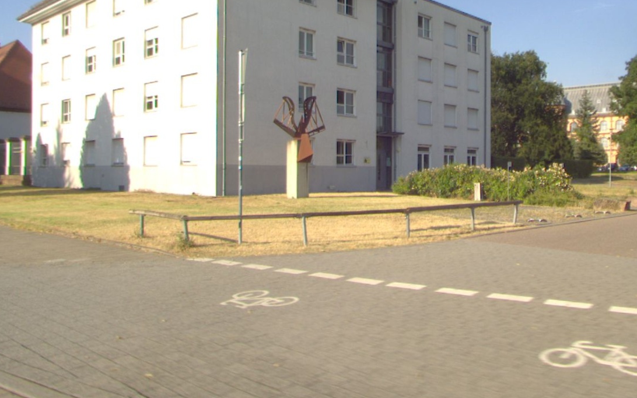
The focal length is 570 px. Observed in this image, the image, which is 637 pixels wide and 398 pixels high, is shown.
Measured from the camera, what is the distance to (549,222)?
17.3 meters

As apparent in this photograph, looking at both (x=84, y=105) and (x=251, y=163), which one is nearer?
(x=251, y=163)

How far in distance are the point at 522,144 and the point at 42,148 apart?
5320 cm

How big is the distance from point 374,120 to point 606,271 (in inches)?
991

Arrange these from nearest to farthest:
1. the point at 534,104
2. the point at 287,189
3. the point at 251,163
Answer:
the point at 287,189 → the point at 251,163 → the point at 534,104

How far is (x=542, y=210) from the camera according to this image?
2231 cm

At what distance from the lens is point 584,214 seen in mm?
20242

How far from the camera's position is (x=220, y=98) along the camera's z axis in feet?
86.4

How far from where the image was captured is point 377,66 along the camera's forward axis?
33.2 metres

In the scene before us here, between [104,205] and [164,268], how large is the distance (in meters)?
14.2

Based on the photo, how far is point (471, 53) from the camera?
130 ft

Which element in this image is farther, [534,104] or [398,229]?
[534,104]

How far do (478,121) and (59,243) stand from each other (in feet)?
110

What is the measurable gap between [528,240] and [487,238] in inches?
37.6

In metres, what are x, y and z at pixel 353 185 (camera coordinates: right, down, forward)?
(2.02, -0.78, 32.22)

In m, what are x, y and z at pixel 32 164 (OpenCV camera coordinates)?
(-20.73, -2.57, 45.26)

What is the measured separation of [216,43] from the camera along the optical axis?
26.2 meters

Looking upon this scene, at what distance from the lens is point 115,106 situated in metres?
34.2

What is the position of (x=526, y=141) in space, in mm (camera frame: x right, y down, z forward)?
(27022, -7149, 71264)

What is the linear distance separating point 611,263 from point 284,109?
2110cm

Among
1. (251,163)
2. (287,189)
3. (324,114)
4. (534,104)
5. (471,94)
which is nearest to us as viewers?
(287,189)

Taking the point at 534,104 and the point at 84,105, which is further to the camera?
the point at 534,104

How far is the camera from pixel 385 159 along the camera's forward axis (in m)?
35.1
